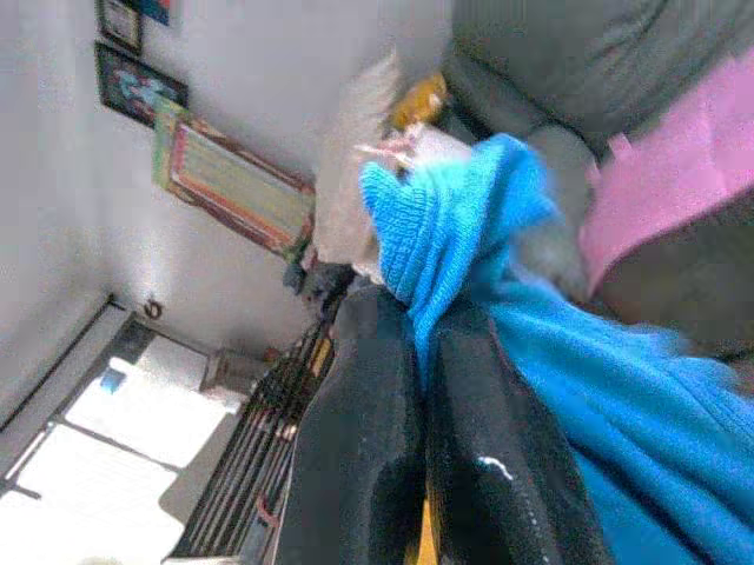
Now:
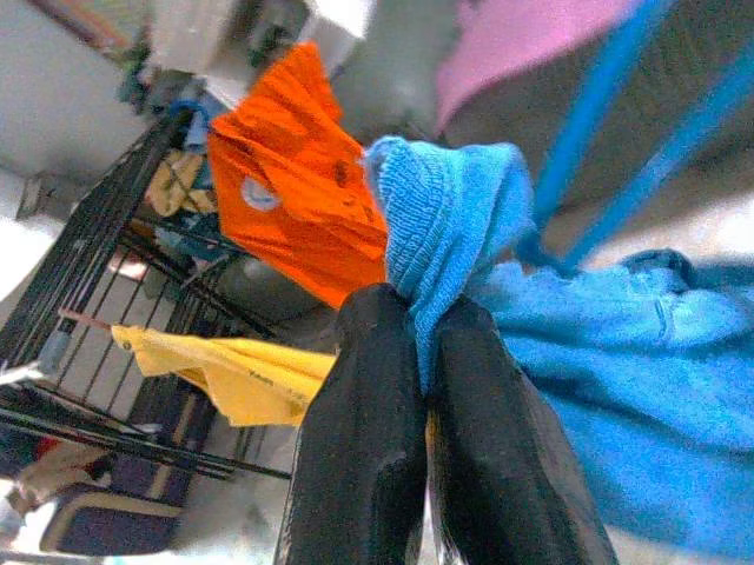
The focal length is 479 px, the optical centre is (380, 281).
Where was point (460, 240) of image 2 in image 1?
moved
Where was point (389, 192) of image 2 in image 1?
moved
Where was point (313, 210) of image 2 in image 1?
hidden
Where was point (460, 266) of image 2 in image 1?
moved
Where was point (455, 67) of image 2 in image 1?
[599, 229]
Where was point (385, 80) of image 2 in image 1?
[530, 250]
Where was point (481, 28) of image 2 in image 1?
[619, 190]
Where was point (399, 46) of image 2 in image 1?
hidden
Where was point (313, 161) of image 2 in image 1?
hidden
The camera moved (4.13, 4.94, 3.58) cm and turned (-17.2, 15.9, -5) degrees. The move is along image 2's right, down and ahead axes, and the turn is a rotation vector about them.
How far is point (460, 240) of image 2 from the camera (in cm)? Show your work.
In image 1: it moved, so can't triangulate
Estimated depth: about 8.3 cm
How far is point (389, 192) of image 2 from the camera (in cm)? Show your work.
In image 1: it moved, so can't triangulate
Estimated depth: about 8.6 cm
